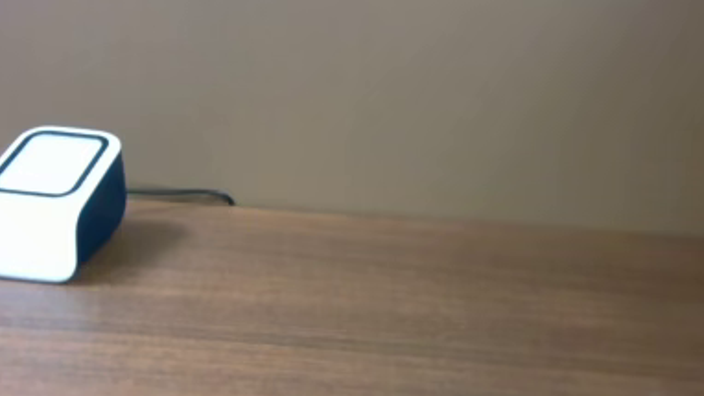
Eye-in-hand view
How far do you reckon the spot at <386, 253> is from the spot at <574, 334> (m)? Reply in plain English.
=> The distance of the spot at <386, 253> from the spot at <574, 334> is about 0.187m.
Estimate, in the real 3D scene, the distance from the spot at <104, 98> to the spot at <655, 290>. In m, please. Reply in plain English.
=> Straight-line distance, the spot at <104, 98> to the spot at <655, 290>: 0.554m.
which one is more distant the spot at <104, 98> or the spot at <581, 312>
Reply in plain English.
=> Comparing how far the spot at <104, 98> and the spot at <581, 312> are from the camera, the farther is the spot at <104, 98>.
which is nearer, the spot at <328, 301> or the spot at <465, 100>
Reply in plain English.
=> Checking the spot at <328, 301> against the spot at <465, 100>, the one with less depth is the spot at <328, 301>.
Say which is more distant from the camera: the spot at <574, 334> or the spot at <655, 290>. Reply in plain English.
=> Checking the spot at <574, 334> against the spot at <655, 290>, the farther from the camera turns out to be the spot at <655, 290>.
